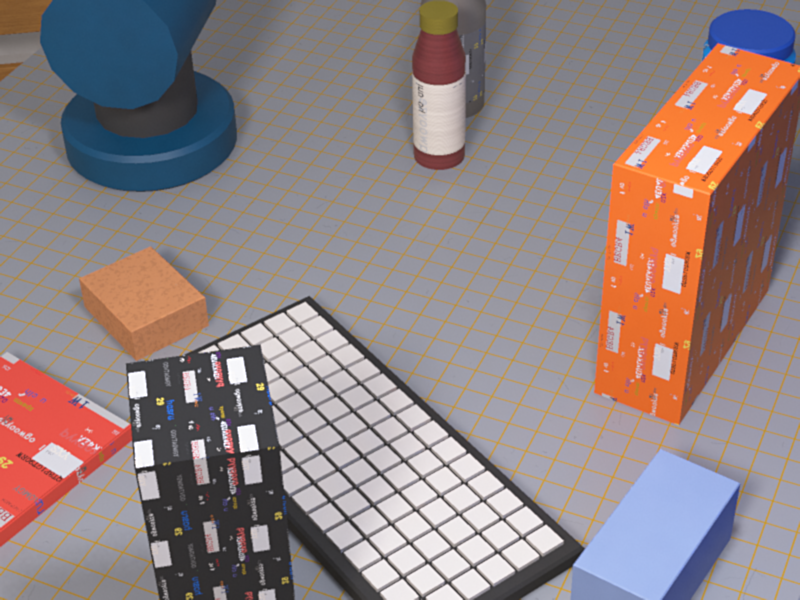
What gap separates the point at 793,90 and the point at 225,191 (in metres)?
0.467

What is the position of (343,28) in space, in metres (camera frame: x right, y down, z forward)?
(-0.053, -0.253, 1.433)

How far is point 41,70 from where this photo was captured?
1.387m

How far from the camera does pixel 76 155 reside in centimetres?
124.2

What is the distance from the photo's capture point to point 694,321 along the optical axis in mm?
969

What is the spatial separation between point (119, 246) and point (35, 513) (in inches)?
10.96

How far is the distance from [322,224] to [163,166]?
13.8 cm

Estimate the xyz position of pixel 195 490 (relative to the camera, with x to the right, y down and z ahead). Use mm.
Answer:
(-100, 93, 753)

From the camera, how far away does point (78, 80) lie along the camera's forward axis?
119.0 cm

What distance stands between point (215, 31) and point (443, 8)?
0.323 meters

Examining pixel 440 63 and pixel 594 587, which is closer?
pixel 594 587

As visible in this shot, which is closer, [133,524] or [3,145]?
[133,524]

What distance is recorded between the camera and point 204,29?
4.713ft

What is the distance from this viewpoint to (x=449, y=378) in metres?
1.065

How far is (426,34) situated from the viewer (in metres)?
1.188

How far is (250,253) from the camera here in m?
1.177

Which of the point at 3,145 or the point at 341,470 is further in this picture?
the point at 3,145
